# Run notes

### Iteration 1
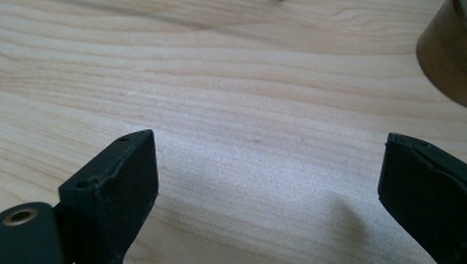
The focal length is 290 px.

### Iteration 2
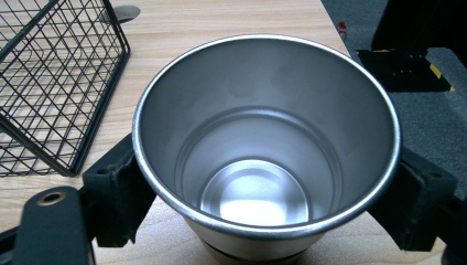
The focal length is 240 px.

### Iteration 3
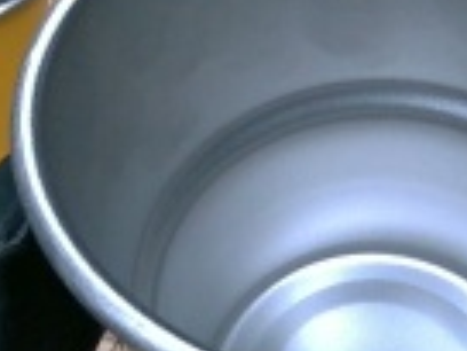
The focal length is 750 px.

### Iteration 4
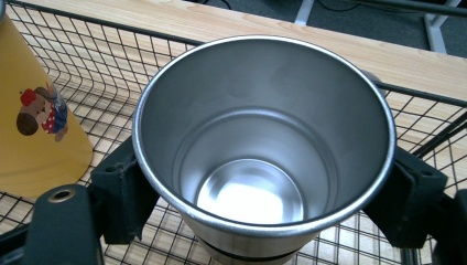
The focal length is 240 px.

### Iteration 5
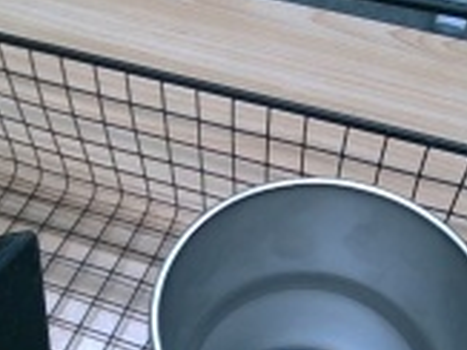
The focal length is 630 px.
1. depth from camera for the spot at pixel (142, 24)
The camera is 36.4 cm from the spot at pixel (142, 24).
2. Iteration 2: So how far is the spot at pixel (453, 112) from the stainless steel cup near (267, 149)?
roughly 116.6 cm
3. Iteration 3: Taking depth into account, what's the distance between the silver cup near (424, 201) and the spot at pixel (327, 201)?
I get 1.6 cm.
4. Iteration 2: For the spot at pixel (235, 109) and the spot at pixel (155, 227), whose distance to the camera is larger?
I think the spot at pixel (155, 227).
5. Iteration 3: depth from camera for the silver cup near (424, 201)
I'd estimate 11.9 cm.
